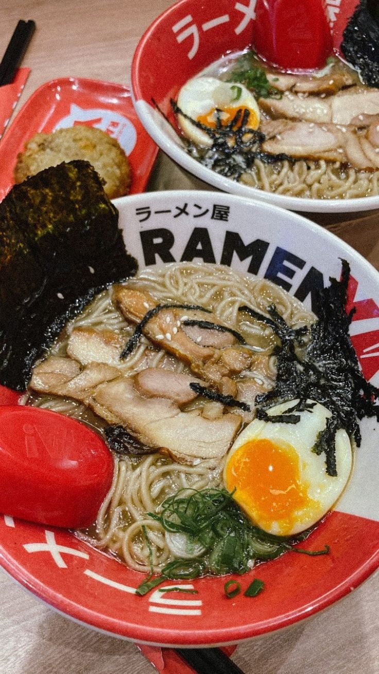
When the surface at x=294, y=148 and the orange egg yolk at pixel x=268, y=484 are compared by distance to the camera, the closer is the orange egg yolk at pixel x=268, y=484.
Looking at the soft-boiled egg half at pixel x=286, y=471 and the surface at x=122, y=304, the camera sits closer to the soft-boiled egg half at pixel x=286, y=471.
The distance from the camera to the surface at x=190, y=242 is 30.7 centimeters.
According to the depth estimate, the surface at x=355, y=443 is 26.6 centimeters from the camera.
